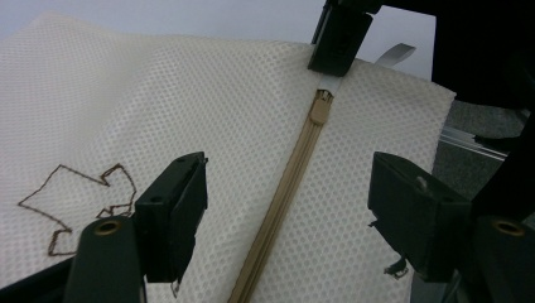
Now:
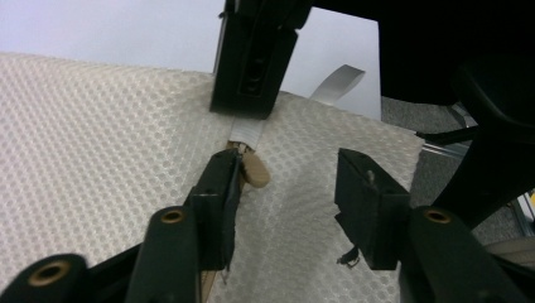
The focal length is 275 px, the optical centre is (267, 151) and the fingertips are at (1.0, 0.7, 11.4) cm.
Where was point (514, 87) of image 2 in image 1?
out of view
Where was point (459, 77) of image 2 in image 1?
[511, 64]
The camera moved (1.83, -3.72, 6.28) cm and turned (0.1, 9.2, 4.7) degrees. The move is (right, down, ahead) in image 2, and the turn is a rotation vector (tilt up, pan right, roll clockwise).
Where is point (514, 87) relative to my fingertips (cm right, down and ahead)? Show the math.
Match in image 1: out of view, so can't triangulate
Estimated depth ≈ 20.8 cm
Right of the camera ≈ 18.9 cm
Down from the camera ≈ -4.9 cm
Offset = (right, down, depth) - fingertips = (18.9, -4.9, 20.8) - (1.0, 0.7, 11.4) = (17.9, -5.6, 9.4) cm
If I closed now, would that point be between the fingertips? no
